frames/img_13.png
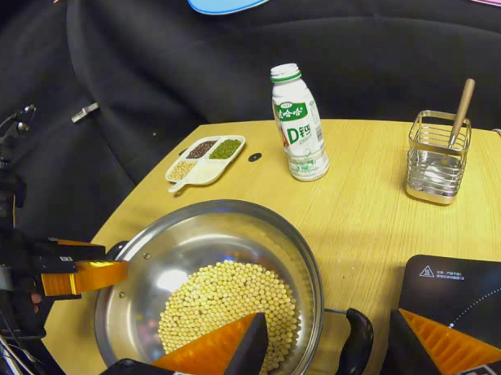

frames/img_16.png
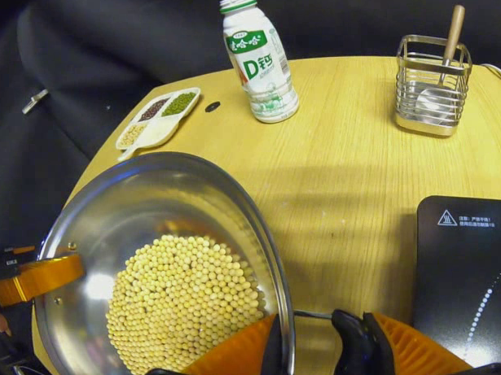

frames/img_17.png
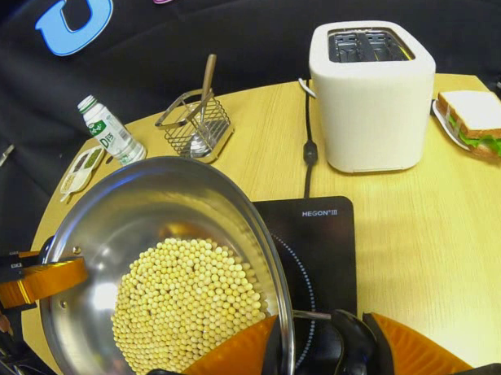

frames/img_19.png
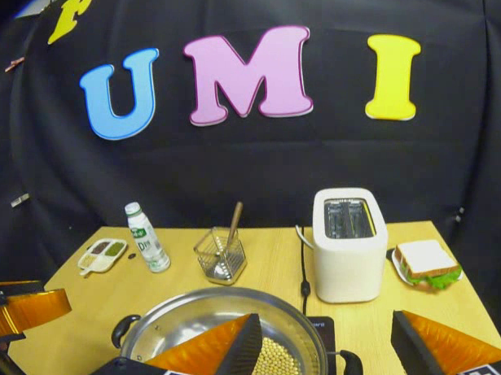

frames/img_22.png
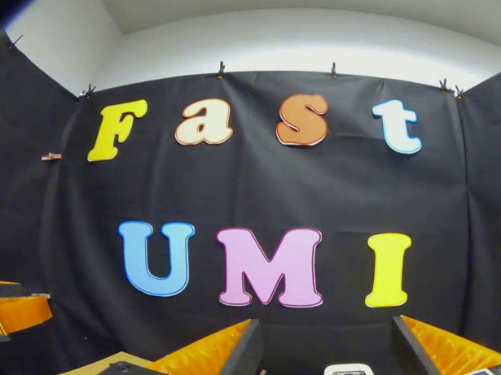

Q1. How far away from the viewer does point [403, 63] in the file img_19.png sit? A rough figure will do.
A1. About 24 inches.

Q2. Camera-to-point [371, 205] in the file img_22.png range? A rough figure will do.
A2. About 35 inches.

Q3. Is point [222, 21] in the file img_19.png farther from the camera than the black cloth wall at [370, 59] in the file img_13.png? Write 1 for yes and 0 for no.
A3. 1

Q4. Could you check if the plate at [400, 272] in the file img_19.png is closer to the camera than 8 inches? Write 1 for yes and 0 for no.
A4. 0

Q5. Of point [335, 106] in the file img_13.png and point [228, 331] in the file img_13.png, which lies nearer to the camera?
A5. Point [228, 331] in the file img_13.png.

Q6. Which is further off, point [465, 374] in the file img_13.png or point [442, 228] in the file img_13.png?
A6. Point [442, 228] in the file img_13.png.

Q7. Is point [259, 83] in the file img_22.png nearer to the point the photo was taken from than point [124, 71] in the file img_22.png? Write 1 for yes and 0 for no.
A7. 1

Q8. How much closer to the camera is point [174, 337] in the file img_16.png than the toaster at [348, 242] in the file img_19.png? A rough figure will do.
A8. 8 inches.

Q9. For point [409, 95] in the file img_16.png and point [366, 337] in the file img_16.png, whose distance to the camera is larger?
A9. Point [409, 95] in the file img_16.png.

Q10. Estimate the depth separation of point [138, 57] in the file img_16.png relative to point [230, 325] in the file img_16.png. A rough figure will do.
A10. About 15 inches.

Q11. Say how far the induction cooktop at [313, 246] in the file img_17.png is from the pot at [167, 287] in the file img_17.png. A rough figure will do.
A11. About 6 inches.

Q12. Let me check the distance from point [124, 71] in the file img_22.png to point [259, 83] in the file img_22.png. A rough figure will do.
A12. About 38 inches.

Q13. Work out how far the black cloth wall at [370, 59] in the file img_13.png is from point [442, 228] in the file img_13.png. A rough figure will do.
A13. About 18 inches.

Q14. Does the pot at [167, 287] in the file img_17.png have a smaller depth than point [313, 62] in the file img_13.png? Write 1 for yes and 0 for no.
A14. 1

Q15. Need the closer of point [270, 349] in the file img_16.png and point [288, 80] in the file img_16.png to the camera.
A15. Point [270, 349] in the file img_16.png.

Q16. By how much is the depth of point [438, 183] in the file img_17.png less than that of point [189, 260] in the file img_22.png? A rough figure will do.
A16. 27 inches.

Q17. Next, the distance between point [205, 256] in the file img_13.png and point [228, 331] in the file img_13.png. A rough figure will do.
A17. About 7 inches.

